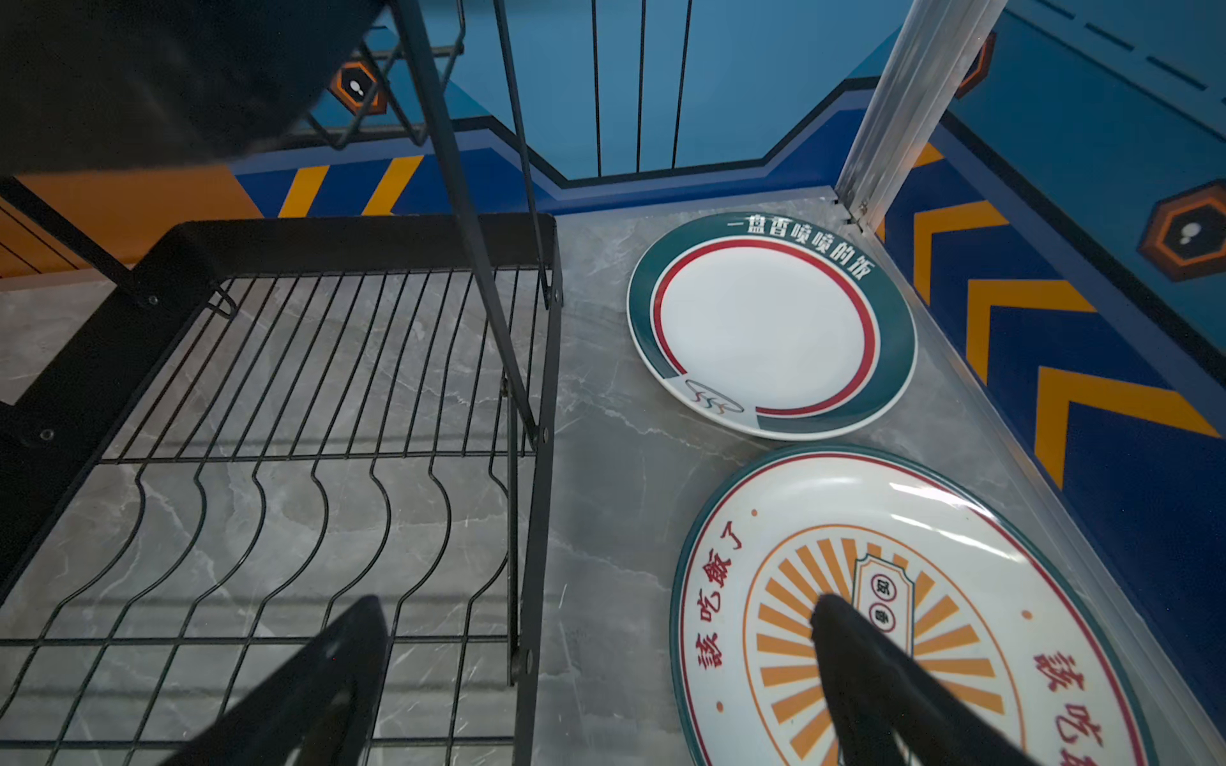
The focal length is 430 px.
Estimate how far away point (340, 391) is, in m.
0.31
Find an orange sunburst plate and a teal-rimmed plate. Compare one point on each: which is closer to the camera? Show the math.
Orange sunburst plate: pixel (930, 530), depth ~ 24.0 cm
Teal-rimmed plate: pixel (773, 324), depth ~ 33.1 cm
Comparison: 24.0 < 33.1
Closer: orange sunburst plate
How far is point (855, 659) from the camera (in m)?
0.08
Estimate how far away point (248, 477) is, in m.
0.28
